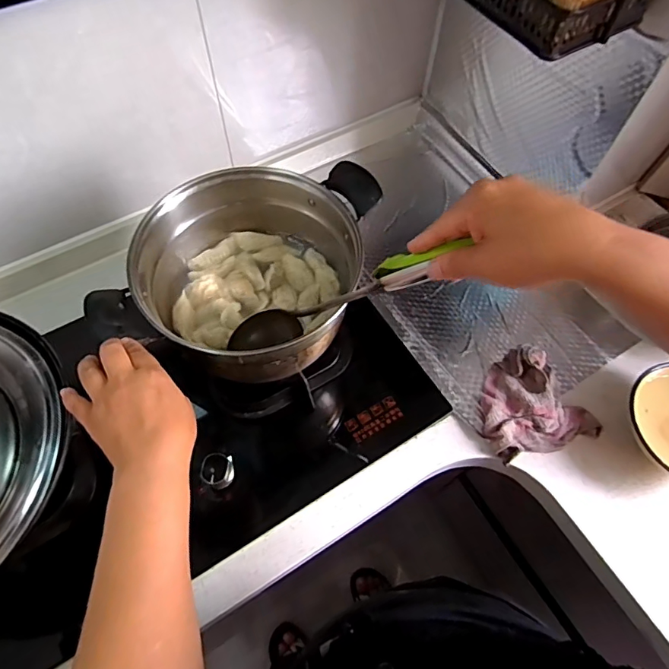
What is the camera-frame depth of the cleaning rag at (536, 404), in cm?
72.9
